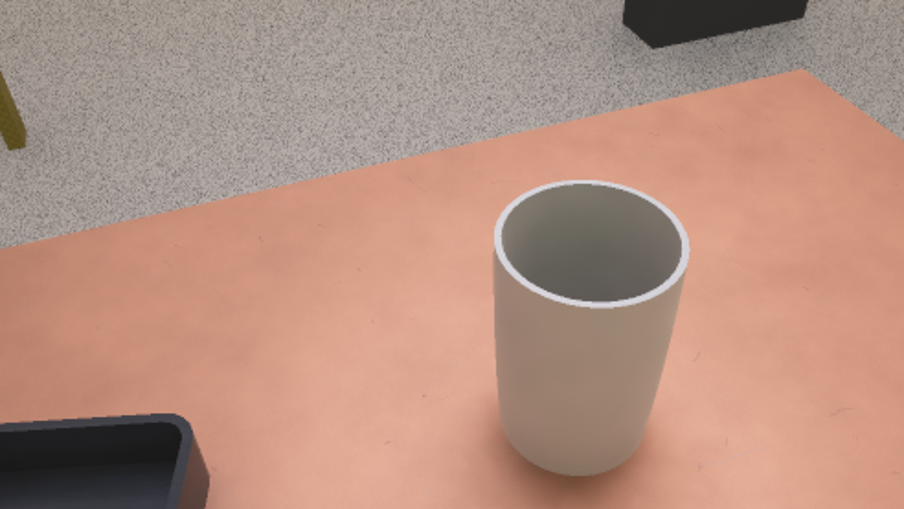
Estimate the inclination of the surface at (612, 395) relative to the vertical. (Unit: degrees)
2°.
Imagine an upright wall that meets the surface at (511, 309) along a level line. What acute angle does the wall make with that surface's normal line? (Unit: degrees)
90°.
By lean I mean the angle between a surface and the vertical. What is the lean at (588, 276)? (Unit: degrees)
1°.
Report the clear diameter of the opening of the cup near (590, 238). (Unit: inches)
2.5 inches.
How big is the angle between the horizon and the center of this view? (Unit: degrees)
42°.
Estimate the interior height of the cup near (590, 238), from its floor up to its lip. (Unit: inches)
3.8 inches.
